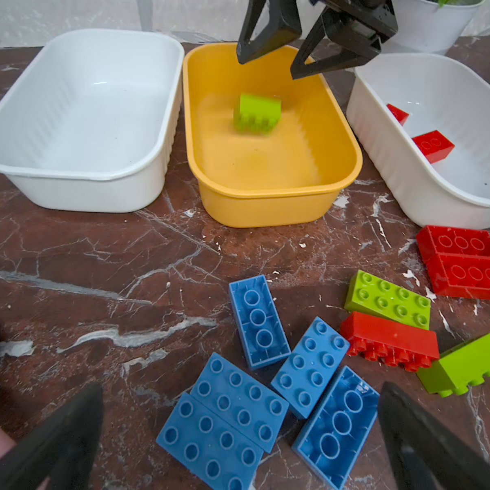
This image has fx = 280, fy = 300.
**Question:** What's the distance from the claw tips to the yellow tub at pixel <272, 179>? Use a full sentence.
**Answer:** The straight-line distance between the gripper tips and the yellow tub is 26.2 cm.

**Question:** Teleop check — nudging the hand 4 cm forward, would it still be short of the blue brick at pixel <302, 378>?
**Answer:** yes

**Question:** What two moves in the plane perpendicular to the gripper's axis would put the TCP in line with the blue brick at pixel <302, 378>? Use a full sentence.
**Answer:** The in-plane displacement from the gripper axis to the blue brick at pixel <302, 378> amounts to 4.8 cm to the right and 8.5 cm down.

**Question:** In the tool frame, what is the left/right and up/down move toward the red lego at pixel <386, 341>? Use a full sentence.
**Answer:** In the end effector's frame, pointing the fingers straight at the red lego at pixel <386, 341> calls for a shift of 11.3 cm to the right and 6.7 cm down.

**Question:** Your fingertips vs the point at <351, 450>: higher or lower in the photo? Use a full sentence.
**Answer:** In the photo, the fingertips appear higher than the point at <351, 450>.

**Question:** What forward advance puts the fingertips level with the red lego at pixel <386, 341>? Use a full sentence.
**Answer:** Ignoring sideways offset, the red lego at pixel <386, 341> is ahead of the fingertips along the gripper's axis by 9.2 cm.

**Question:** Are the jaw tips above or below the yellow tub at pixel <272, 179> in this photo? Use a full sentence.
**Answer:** In the photo, the jaw tips are below the yellow tub at pixel <272, 179>.

